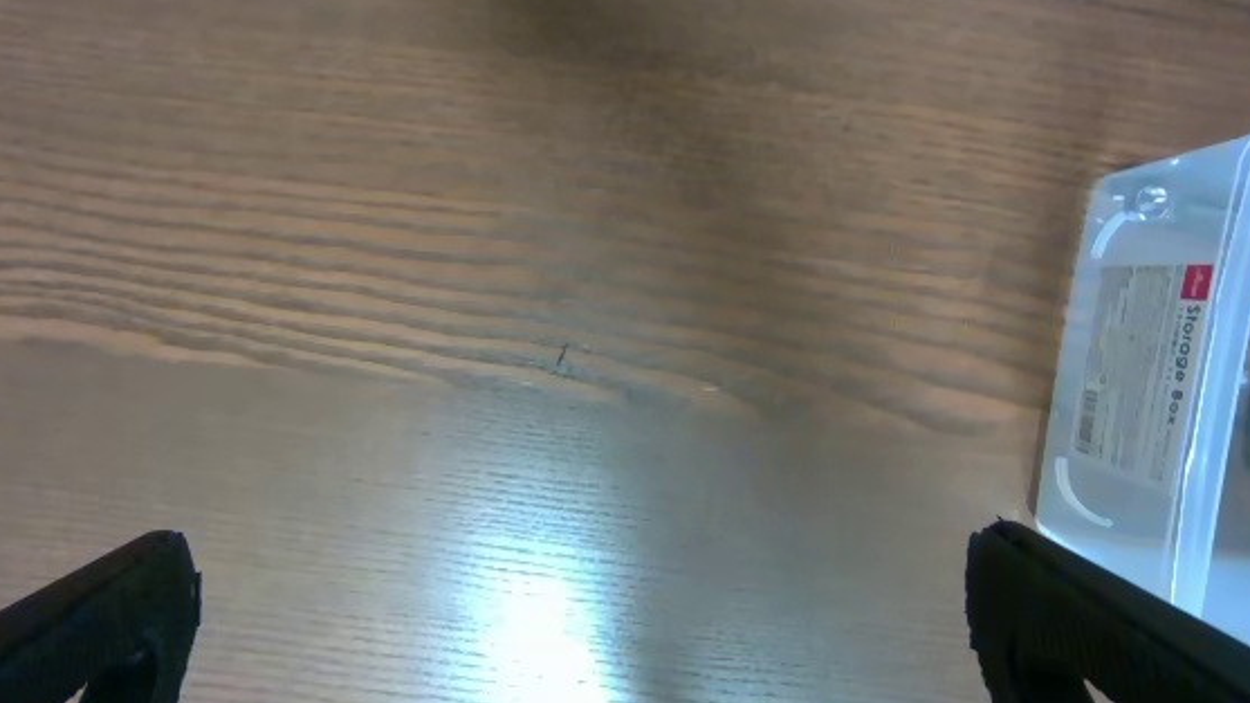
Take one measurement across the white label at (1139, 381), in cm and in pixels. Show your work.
Physical span ≈ 7.8 cm
Opposite edges: (1123, 472), (1160, 266)
Span in the image = √((1160 - 1123)² + (472 - 266)²) = 209 px
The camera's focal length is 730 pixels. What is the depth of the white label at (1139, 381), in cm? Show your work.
Depth = focal length × physical span / span in the image = 730 × 7.8 / 209 = 27.2 cm
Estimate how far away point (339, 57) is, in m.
0.308
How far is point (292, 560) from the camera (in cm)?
31.7
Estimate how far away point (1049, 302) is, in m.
0.324
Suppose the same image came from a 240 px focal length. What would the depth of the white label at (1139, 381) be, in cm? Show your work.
Depth = focal length × physical span / span in the image = 240 × 7.8 / 209 = 9.0 cm
